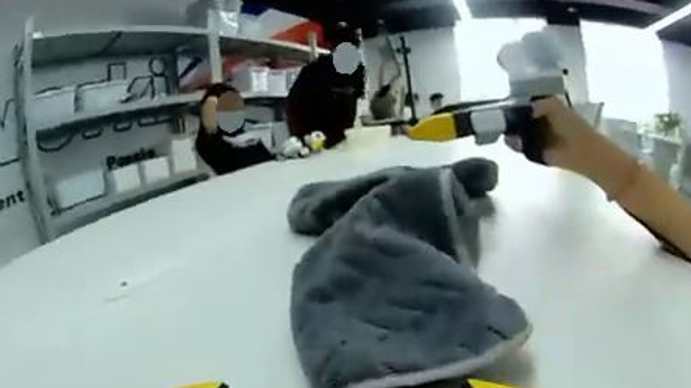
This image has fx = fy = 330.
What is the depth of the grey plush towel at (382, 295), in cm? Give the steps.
True span ≈ 10.7 cm
Edge pixels: (291, 314), (477, 276)
Span in pixels = √((477 − 291)² + (314 − 276)²) = 190 px
Depth = focal length × true span / span in pixels = 330 × 10.7 / 190 = 18.6 cm
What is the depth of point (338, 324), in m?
0.17
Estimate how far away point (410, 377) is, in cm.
12.3
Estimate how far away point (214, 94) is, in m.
1.53
